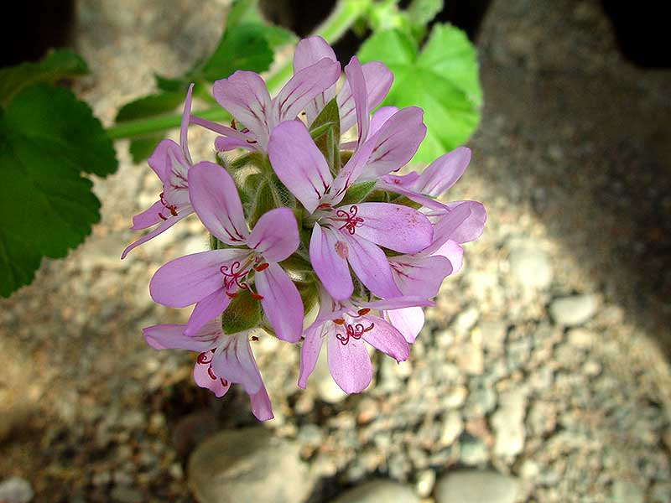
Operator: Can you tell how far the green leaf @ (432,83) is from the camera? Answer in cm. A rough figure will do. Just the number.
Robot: 26
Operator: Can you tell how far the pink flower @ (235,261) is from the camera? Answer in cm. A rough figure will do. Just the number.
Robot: 16
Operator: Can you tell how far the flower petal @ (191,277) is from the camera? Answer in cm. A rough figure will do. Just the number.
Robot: 15
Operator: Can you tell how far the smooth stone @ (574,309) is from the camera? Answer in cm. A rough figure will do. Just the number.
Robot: 31
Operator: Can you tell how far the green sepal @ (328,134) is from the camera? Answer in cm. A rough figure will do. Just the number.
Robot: 17
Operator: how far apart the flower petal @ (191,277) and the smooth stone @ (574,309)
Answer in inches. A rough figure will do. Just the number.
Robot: 7
